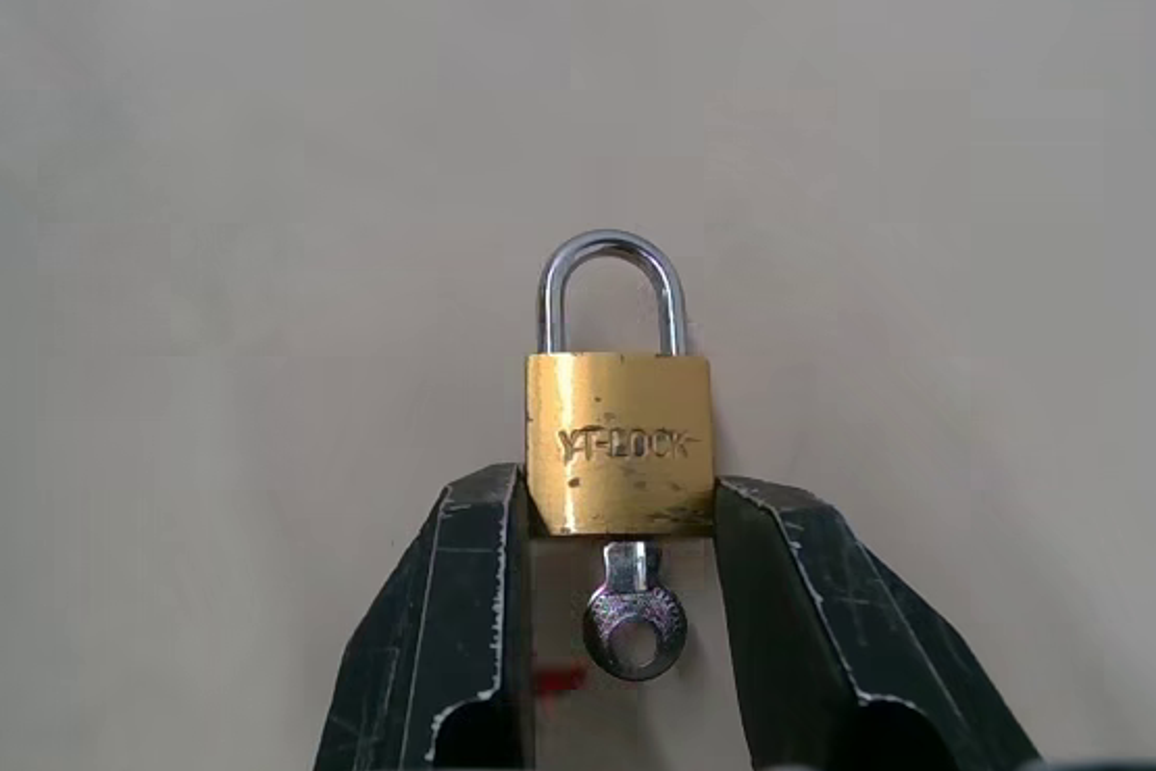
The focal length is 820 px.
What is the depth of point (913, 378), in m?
0.121
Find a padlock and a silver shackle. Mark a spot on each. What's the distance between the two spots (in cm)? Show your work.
Padlock: at (619, 424), depth ≈ 10.3 cm
Silver shackle: at (623, 246), depth ≈ 11.2 cm
Gap across the image ≈ 2.5 cm
Depth gap = 11.2 - 10.3 = 0.9 cm
Straight-line distance = √(gap across the image² + depth gap²) = √(2.5² + 0.9²) = 2.7 cm
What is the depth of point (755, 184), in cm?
13.0
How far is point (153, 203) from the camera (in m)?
0.129
